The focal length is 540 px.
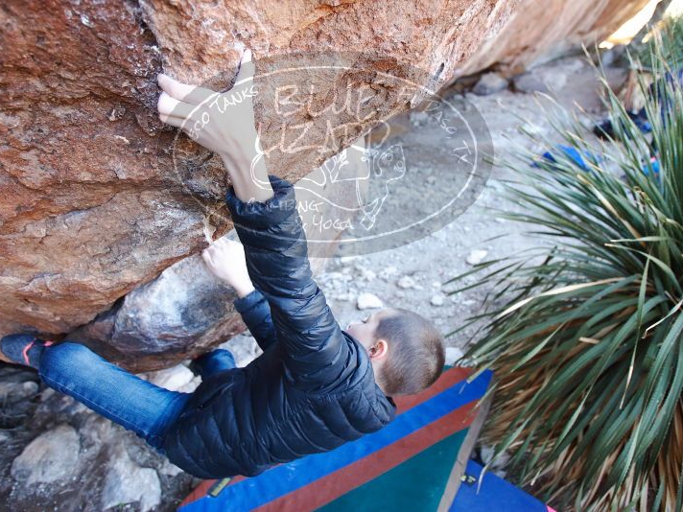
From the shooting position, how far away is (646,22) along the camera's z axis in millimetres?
6122

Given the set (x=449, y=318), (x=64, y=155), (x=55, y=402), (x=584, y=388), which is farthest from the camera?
(x=449, y=318)

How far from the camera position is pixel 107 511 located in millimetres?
2007

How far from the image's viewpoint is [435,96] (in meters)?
1.82

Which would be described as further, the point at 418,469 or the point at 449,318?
the point at 449,318

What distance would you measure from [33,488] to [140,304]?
0.91 metres

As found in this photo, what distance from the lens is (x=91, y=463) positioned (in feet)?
6.95

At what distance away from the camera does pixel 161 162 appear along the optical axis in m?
1.31

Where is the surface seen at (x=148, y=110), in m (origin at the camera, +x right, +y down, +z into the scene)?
(-0.42, -0.32, 1.17)

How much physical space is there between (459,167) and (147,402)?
3.23m

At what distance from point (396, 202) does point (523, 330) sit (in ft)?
6.29

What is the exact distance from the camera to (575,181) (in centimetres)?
229

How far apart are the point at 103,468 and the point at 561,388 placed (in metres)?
1.79

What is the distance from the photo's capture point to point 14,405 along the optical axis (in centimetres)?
225

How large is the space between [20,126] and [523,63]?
583 cm

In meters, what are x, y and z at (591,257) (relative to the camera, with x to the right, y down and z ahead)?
(1.08, 0.01, 2.38)

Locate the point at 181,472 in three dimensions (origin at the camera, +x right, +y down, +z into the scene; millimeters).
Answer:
(-647, 876, 2186)

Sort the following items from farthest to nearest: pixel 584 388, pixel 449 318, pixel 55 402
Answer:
pixel 449 318 > pixel 55 402 > pixel 584 388

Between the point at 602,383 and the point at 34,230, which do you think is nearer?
the point at 34,230

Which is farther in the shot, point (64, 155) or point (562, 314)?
point (562, 314)

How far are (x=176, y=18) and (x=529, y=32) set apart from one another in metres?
5.27

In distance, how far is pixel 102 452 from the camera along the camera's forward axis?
2.16 m

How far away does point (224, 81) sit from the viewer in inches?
46.4
